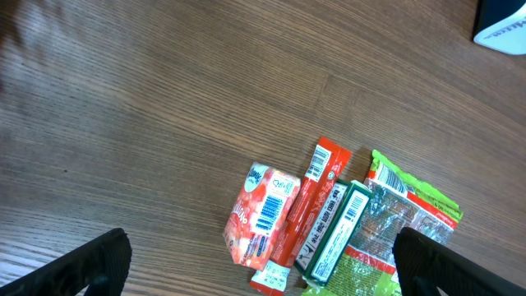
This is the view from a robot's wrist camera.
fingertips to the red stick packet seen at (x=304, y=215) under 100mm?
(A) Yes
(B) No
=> (B) No
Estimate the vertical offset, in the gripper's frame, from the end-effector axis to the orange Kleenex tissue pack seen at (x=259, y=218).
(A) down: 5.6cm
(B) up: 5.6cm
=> (A) down: 5.6cm
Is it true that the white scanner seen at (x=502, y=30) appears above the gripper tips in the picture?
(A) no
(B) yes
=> (B) yes
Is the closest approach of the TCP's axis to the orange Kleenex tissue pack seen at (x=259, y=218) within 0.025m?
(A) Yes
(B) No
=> (B) No
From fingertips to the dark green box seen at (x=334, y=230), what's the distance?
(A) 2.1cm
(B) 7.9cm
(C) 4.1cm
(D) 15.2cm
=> (D) 15.2cm
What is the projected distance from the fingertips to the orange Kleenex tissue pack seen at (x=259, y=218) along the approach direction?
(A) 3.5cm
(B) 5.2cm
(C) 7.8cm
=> (C) 7.8cm
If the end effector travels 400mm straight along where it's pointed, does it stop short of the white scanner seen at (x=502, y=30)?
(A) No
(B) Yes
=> (A) No
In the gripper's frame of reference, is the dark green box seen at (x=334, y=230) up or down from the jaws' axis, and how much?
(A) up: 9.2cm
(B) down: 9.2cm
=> (B) down: 9.2cm
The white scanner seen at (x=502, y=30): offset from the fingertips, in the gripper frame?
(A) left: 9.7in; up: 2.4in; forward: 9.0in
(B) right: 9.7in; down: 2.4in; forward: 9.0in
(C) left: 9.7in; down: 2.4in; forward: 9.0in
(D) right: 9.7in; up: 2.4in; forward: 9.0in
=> (D) right: 9.7in; up: 2.4in; forward: 9.0in
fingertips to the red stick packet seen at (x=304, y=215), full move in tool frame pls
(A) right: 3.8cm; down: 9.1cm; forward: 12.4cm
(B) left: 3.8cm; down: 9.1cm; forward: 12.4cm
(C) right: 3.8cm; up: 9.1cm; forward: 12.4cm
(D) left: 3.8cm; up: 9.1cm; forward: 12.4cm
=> (A) right: 3.8cm; down: 9.1cm; forward: 12.4cm
